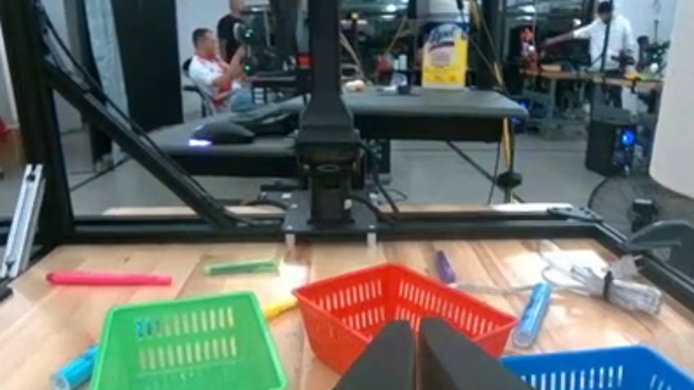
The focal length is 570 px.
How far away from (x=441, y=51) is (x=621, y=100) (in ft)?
15.649

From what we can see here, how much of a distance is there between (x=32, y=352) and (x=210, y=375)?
0.551ft

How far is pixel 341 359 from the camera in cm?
43.2

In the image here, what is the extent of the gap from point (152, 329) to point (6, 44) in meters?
0.449

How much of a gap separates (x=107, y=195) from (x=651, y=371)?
4181 mm

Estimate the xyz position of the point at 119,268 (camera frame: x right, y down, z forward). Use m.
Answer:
(-0.269, 0.088, 0.671)

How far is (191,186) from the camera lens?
29.35 inches

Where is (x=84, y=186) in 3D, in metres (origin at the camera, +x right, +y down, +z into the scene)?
(-2.013, -0.060, 4.412)

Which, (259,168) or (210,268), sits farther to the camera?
(259,168)

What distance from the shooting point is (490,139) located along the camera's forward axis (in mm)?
1053

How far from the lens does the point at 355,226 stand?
29.86 inches

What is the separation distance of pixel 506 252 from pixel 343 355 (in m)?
0.357

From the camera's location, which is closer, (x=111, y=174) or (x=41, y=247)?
(x=41, y=247)

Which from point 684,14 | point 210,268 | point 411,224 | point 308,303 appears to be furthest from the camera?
point 411,224

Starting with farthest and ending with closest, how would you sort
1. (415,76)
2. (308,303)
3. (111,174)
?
(111,174) > (415,76) > (308,303)

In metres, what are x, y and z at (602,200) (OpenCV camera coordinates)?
(1.281, 0.028, 2.807)

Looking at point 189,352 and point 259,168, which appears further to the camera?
point 259,168

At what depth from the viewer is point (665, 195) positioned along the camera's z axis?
2.704m

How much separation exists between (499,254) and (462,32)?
854mm

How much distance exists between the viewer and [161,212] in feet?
2.781

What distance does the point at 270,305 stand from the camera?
0.572m

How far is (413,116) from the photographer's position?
1.046m

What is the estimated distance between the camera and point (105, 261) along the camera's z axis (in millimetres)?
697
